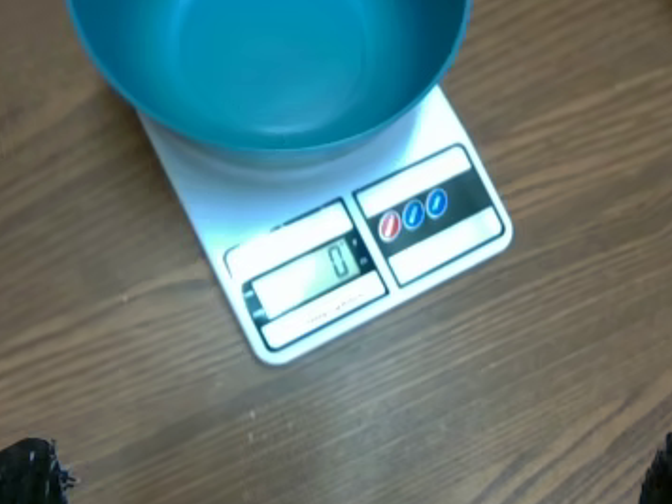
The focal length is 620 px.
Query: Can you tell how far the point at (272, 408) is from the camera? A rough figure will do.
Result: The camera is 12 in from the point at (272, 408).
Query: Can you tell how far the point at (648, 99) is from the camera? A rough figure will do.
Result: The camera is 15 in from the point at (648, 99).
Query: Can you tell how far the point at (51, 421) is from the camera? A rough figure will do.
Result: The camera is 12 in from the point at (51, 421).
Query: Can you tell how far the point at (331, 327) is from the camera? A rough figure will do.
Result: The camera is 12 in from the point at (331, 327).
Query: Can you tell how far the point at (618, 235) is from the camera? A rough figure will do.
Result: The camera is 14 in from the point at (618, 235).
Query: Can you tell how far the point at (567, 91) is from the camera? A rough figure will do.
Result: The camera is 15 in from the point at (567, 91).
